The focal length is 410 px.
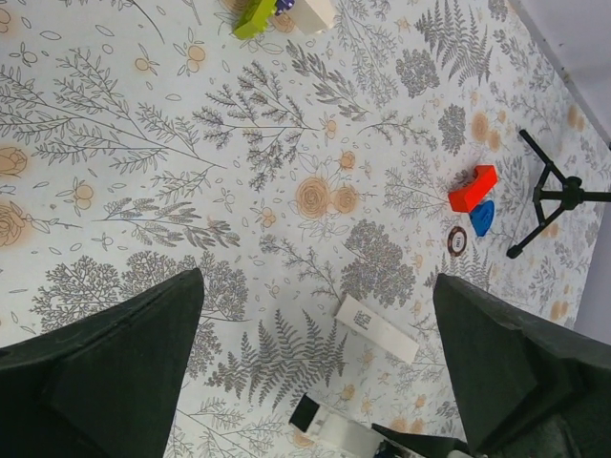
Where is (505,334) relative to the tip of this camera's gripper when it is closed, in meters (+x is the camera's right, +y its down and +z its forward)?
(0.041, 0.004, -0.057)

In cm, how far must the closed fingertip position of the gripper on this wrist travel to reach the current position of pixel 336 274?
27.3

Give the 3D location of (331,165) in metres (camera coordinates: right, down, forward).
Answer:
(0.026, -0.062, 0.400)

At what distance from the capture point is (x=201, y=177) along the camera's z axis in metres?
0.327

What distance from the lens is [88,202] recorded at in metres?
0.284

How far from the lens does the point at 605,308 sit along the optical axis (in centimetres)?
80.0

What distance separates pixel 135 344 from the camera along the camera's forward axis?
98 mm

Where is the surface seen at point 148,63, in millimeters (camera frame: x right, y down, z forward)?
(-111, -117, 295)

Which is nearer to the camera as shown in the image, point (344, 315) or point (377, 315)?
point (344, 315)

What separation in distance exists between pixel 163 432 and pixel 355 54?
37.7cm

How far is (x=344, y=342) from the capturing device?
436 mm

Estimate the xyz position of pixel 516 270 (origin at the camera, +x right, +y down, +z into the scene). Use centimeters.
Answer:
(34.0, 6.6, 63.9)

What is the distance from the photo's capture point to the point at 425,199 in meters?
0.487

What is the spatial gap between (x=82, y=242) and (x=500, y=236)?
0.543m

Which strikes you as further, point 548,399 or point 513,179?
point 513,179

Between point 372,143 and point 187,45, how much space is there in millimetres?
203

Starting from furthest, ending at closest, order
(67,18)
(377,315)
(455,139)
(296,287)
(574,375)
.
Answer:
(455,139), (377,315), (296,287), (67,18), (574,375)

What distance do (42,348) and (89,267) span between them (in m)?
0.230

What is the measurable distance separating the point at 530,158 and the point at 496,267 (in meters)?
0.183

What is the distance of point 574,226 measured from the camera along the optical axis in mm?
753

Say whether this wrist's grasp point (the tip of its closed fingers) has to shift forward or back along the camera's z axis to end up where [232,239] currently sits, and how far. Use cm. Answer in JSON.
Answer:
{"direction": "forward", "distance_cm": 19.9}

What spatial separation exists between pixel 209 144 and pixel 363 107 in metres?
0.170

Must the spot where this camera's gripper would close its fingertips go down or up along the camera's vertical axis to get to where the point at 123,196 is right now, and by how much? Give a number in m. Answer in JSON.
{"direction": "up", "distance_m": 0.044}

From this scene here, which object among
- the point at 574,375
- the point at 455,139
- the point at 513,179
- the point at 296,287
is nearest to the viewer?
the point at 574,375

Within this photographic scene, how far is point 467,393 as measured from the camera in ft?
0.376

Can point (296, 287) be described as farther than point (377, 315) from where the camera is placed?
No

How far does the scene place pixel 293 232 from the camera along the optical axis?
1.255ft
